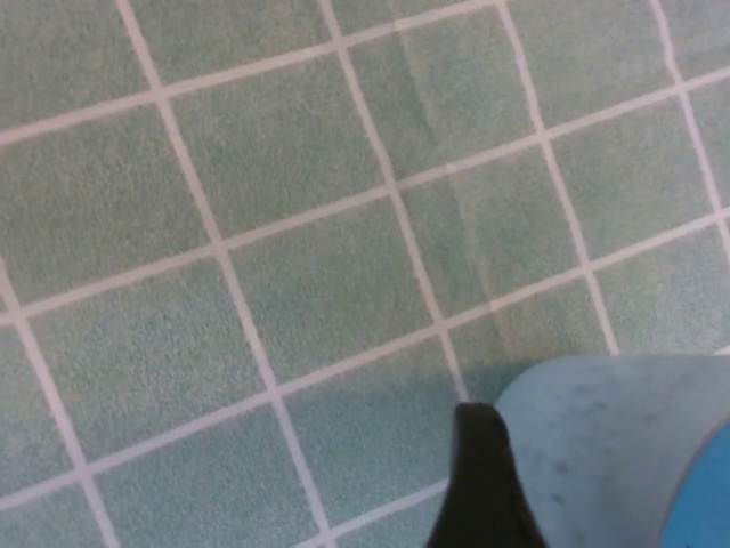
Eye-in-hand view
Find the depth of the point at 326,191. Around 7.4 in.
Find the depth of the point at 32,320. Around 6.7 in.
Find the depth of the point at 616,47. Around 8.3 in.
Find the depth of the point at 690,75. Around 8.6 in.
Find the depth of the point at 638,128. Around 8.4 in.
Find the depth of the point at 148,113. Around 7.0 in.
